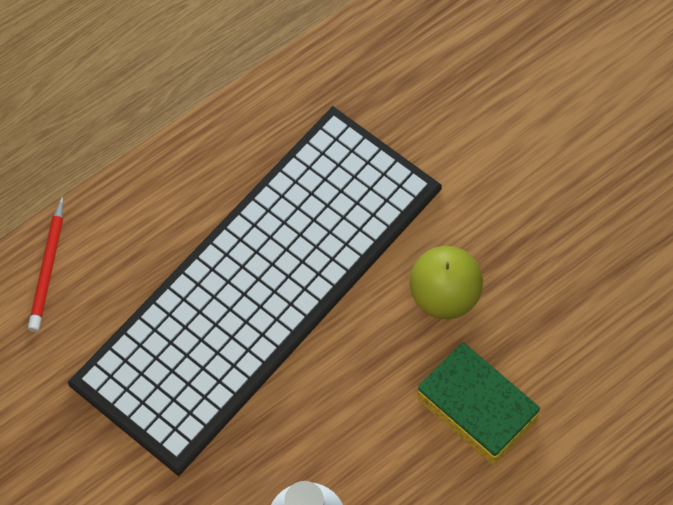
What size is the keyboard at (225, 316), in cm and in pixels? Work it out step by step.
Real size ≈ 35.8 cm
Edge pixels: (122, 429), (384, 143)
Size in pixels = √((384 - 122)² + (429 - 143)²) = 388 px
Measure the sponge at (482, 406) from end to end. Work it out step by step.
Real size ≈ 9.3 cm
Edge pixels: (437, 367), (519, 438)
Size in pixels = √((519 - 437)² + (438 - 367)²) = 108 px
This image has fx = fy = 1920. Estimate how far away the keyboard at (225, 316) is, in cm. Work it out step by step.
Distance from the camera = focal length · real size / size in pixels = 1920 · 35.8 / 388 = 177.2 cm
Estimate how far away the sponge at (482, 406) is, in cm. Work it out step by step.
Distance from the camera = focal length · real size / size in pixels = 1920 · 9.3 / 108 = 165.3 cm
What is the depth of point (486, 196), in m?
1.76
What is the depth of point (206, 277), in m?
1.71
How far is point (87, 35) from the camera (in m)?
2.79
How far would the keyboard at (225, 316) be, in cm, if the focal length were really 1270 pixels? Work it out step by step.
Distance from the camera = focal length · real size / size in pixels = 1270 · 35.8 / 388 = 117.2 cm
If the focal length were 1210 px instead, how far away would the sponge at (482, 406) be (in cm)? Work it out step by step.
Distance from the camera = focal length · real size / size in pixels = 1210 · 9.3 / 108 = 104.2 cm
